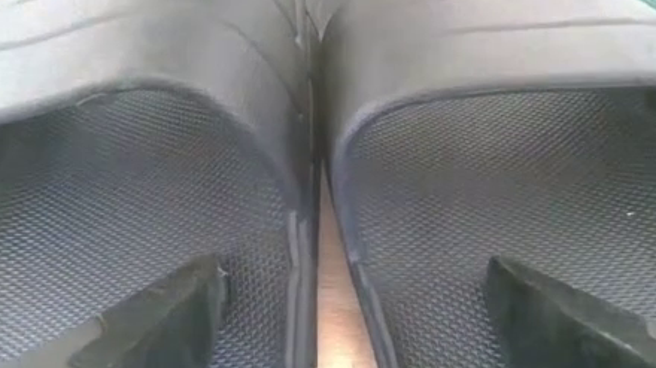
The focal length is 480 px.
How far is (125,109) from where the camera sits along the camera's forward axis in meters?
0.136

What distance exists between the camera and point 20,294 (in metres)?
0.111

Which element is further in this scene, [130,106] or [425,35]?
[130,106]

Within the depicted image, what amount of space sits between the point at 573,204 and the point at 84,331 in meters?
0.112

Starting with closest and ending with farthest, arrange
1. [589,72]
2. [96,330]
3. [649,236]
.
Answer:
[96,330] < [589,72] < [649,236]

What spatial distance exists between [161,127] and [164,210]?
0.025 m

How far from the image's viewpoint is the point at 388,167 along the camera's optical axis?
0.426ft

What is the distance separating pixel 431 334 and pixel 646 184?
0.228 feet

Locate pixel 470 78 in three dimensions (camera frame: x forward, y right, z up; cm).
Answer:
(9.8, 2.8, 2.1)

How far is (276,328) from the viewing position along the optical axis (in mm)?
106

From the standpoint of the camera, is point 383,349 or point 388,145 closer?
point 383,349

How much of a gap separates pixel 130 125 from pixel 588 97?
0.128m

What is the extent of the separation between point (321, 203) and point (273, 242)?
0.059ft

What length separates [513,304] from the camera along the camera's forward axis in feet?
0.315

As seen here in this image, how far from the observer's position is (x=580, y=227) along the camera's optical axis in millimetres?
119

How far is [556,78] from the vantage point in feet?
0.316

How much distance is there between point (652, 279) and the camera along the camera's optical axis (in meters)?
0.111

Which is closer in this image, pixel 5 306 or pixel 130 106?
pixel 5 306

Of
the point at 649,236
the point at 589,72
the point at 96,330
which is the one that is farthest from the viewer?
the point at 649,236

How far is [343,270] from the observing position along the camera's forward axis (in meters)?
0.120

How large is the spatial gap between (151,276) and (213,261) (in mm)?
21

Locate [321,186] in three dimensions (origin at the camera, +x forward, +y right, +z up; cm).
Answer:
(12.9, -0.2, -0.1)

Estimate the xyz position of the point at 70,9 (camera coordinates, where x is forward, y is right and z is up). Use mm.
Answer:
(111, -59, 40)
